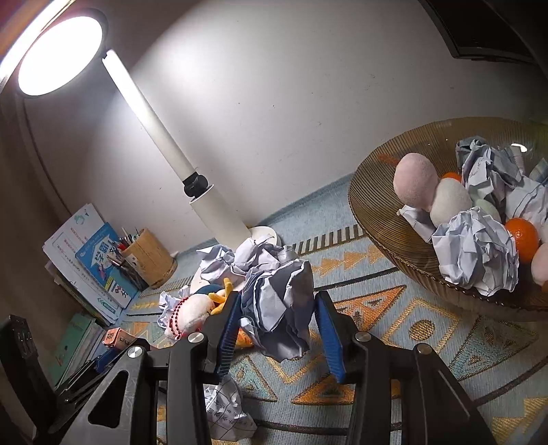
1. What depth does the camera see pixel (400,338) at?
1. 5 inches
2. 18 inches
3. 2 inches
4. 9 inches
1
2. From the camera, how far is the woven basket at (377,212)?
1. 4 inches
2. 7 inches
2
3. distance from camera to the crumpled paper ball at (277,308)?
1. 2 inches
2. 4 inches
2
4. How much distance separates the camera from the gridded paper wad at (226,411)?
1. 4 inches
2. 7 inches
1
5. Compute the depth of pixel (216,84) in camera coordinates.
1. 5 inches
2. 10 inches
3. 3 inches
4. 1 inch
2
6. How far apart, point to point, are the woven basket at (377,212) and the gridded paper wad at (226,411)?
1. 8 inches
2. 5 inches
1
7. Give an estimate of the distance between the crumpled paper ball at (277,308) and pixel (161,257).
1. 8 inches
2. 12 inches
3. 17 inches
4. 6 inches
3
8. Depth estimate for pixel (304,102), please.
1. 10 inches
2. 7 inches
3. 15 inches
1
